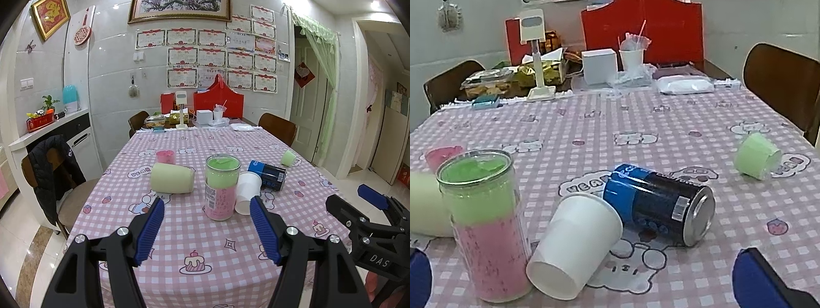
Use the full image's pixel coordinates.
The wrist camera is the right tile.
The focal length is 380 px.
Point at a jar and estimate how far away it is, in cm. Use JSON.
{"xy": [488, 225], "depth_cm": 30.1}
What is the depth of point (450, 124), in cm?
87.4
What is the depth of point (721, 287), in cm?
32.1
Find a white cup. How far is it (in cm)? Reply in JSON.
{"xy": [576, 247], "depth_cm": 32.8}
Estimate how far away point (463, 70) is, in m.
1.288
